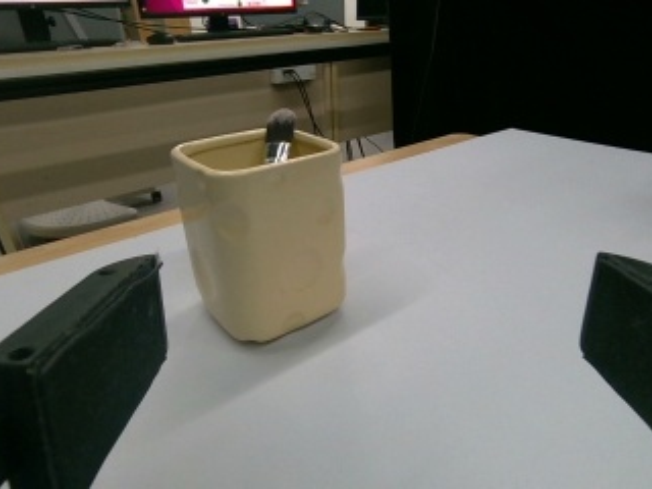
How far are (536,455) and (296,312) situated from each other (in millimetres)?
143

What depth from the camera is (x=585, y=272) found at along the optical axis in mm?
324

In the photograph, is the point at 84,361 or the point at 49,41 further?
the point at 49,41

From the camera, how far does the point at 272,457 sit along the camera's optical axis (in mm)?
198

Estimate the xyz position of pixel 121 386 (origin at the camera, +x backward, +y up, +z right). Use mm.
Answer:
(-75, -24, -35)

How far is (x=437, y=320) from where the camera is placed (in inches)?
11.06

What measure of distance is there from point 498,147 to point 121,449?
581mm

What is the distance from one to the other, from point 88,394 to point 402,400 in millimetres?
184

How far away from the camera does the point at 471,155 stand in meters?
0.593

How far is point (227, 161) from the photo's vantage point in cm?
28.2

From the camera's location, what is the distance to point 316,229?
0.250 metres

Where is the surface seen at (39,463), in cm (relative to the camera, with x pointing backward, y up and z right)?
(-5.8, -2.9, -3.8)

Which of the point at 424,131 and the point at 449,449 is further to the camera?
the point at 424,131

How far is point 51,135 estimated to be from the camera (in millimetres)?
1253

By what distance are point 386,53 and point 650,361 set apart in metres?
1.524

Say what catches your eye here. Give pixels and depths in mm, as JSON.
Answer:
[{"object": "cup", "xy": [261, 237], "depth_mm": 232}]

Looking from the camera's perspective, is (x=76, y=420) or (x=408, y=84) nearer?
(x=76, y=420)

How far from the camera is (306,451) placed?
0.657 ft
